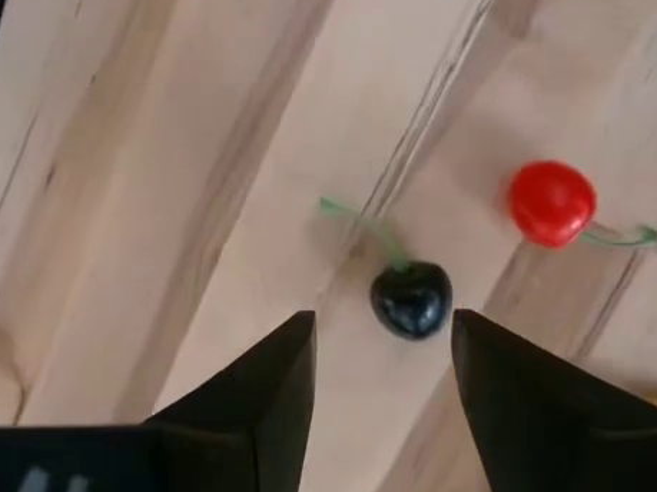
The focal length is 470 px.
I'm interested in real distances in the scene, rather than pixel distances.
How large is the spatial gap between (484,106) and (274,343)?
0.333ft

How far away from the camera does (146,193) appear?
0.16m

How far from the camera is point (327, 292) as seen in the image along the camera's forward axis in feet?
0.52

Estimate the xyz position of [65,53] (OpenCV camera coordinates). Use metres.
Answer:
(-0.084, -0.061, 0.150)

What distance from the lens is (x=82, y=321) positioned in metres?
0.17

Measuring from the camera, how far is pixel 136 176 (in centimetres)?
15.6

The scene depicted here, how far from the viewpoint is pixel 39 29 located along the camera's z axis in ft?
0.49

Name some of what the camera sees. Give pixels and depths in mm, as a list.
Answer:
- dark cherry (412,301): 139 mm

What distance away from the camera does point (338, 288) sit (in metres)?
0.16

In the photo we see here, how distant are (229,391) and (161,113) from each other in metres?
0.11

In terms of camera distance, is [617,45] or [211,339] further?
[211,339]

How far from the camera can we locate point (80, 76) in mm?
151

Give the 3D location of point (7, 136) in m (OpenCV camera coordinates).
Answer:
(-0.106, -0.036, 0.158)

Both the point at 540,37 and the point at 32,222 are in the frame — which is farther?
the point at 32,222

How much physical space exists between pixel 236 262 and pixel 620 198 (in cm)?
12.7

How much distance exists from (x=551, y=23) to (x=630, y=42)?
0.080ft

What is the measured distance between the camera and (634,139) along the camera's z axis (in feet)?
0.46
